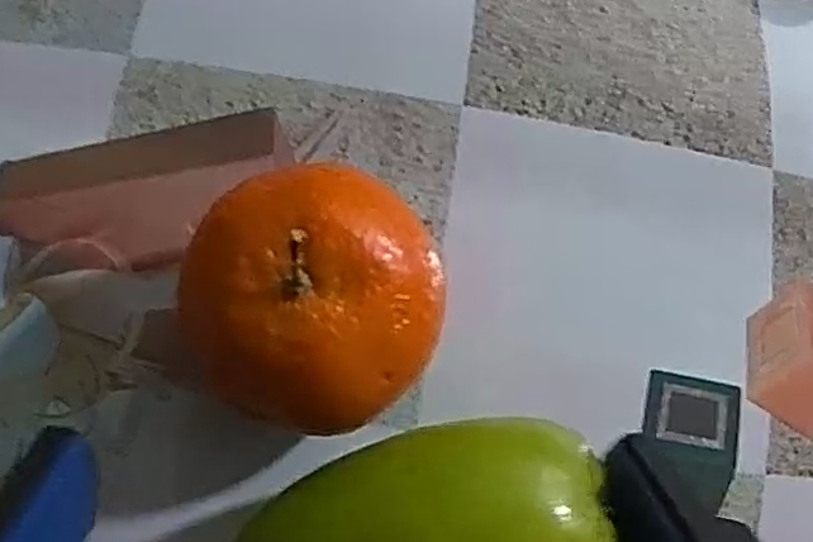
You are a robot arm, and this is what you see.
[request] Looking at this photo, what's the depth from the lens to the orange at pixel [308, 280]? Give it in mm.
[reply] 104
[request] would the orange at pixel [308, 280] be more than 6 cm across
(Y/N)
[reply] N
